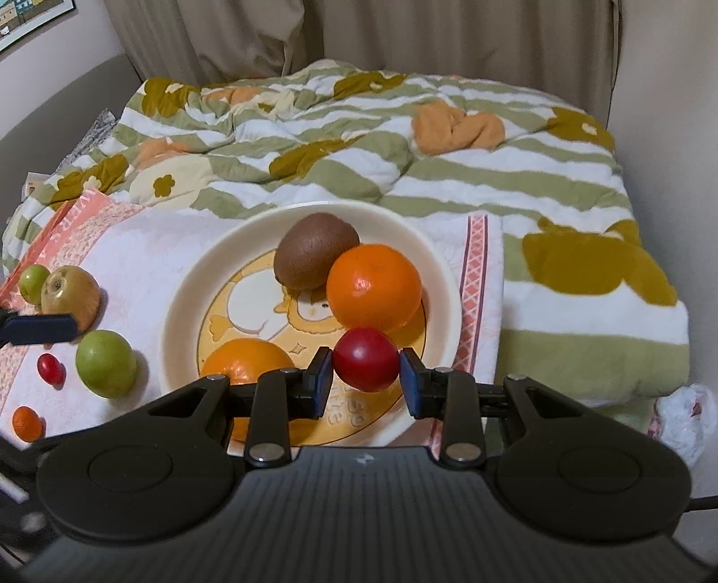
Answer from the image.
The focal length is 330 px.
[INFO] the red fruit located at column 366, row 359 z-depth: 134 millimetres.
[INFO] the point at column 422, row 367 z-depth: 114 millimetres.
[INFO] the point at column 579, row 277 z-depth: 330 millimetres.
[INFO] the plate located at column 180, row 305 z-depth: 218 millimetres.
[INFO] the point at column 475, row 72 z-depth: 1025 millimetres.
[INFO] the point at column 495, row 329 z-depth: 204 millimetres.
